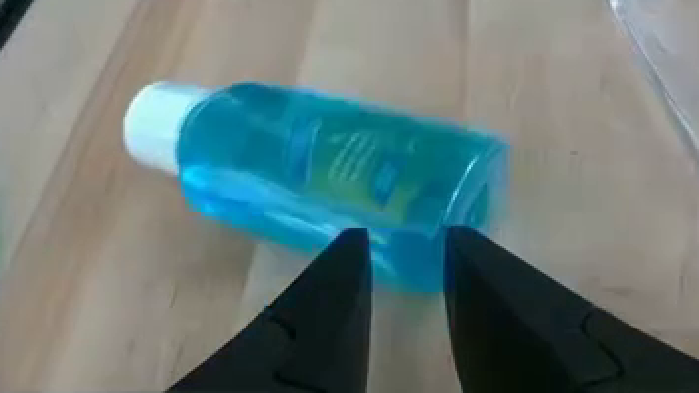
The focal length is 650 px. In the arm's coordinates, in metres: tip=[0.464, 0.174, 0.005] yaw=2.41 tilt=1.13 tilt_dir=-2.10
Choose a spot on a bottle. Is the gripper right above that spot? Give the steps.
Bottle: pixel (304, 165)
Where the gripper would land: (419, 265)
Error right in the picture ≈ -0.018 m
Error up in the picture ≈ 0.020 m
Picture right, in the arm's axes = (cos(yaw), sin(yaw)) = (cos(2.41), sin(2.41)) = (-0.744, 0.668)
Picture up, in the arm's axes = (-sin(yaw), cos(yaw)) = (-0.668, -0.744)
Move = error right · picture right + error up · picture up = -0.018 · (-0.744, 0.668) + 0.020 · (-0.668, -0.744) = (0.000, -0.027) m
Goal = tip + move = (0.464, 0.174) + (0.000, -0.027) = (0.464, 0.147) m
Length of the move = √(0.000² + (-0.027)²) = 0.027 m
Lined up (within 0.02 m)? 0.027 ≥ 0.02, so no
